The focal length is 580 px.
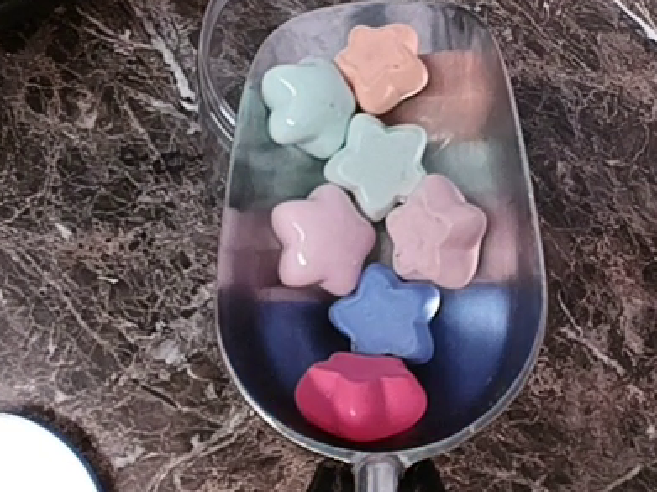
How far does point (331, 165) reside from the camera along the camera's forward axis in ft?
0.417

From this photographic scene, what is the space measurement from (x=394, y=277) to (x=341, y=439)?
0.124ft

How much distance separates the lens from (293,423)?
0.098 meters

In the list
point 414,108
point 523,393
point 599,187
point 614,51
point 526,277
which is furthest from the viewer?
point 614,51

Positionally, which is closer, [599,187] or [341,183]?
[341,183]

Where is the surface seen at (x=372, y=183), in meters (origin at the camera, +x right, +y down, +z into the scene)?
(0.010, -0.014, 0.126)

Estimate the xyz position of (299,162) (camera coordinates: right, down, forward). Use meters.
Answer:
(-0.006, -0.019, 0.128)

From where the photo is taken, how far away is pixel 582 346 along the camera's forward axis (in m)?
0.271

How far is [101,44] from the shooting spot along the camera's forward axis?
251mm

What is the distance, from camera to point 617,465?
264 millimetres

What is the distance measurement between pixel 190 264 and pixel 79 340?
59mm

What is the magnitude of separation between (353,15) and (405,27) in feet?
0.044

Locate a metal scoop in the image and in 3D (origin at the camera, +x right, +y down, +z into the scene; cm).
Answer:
[498, 291], at (3.4, 1.0, 11.3)

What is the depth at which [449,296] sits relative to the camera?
0.119 meters

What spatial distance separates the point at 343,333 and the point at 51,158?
18.4 cm

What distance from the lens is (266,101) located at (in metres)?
0.126

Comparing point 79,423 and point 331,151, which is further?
point 79,423

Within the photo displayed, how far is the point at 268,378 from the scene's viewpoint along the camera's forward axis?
105 mm
